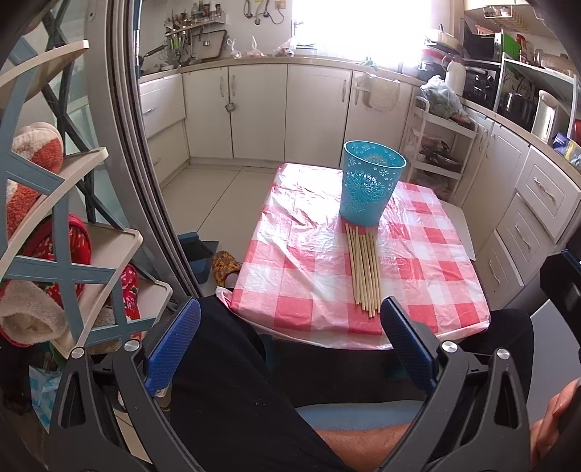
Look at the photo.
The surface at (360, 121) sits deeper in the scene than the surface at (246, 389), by 95.2cm.
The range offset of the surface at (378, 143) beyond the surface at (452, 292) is 89.3cm.
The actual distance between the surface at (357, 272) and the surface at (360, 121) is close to 113.5cm.
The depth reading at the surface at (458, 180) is 103.6cm.
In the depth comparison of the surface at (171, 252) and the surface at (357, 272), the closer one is the surface at (357, 272).
